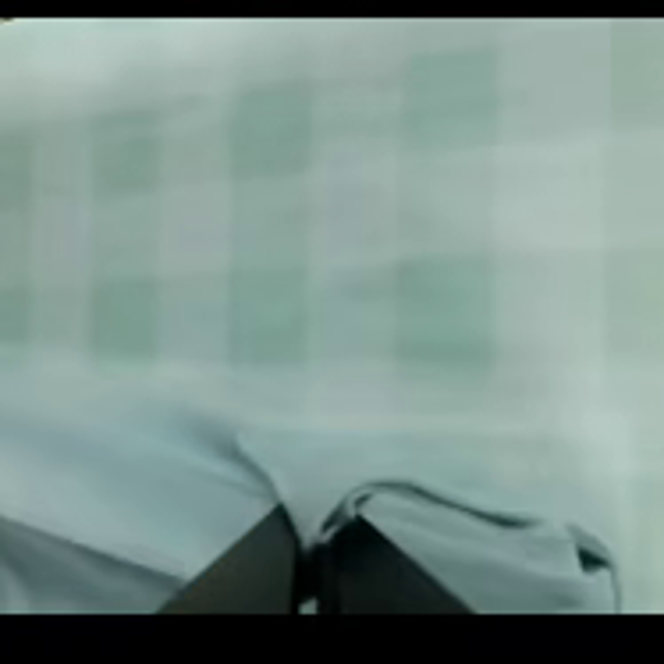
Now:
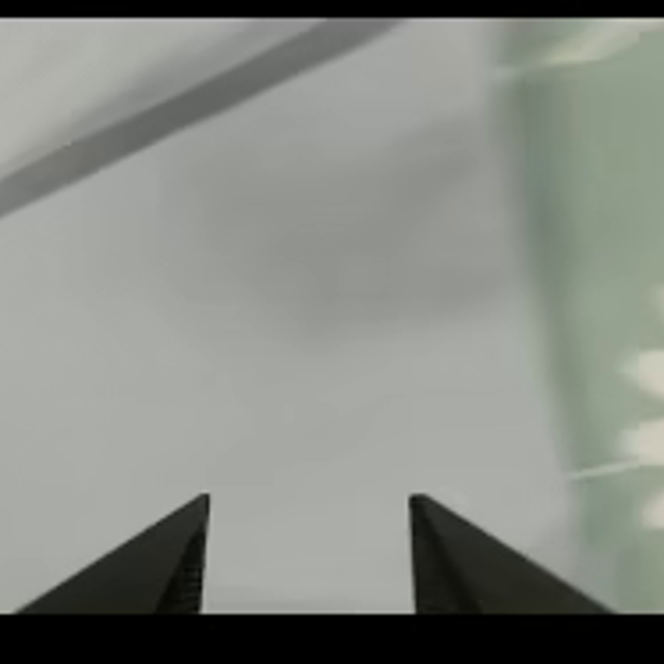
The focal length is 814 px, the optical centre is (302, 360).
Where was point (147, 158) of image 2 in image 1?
out of view
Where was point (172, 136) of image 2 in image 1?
out of view
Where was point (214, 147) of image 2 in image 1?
out of view
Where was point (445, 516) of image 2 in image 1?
on the gripper
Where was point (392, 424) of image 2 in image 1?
out of view
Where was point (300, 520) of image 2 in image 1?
out of view
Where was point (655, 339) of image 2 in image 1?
out of view
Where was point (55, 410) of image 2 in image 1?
out of view
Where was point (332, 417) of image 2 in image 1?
out of view
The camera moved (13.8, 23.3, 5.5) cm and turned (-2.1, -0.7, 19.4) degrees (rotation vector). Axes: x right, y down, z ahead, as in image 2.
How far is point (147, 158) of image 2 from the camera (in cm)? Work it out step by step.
Same point in image 1: out of view, so can't triangulate
Estimated depth ~ 29.1 cm
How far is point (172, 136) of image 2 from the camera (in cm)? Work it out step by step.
Same point in image 1: out of view, so can't triangulate
Estimated depth ~ 28.5 cm
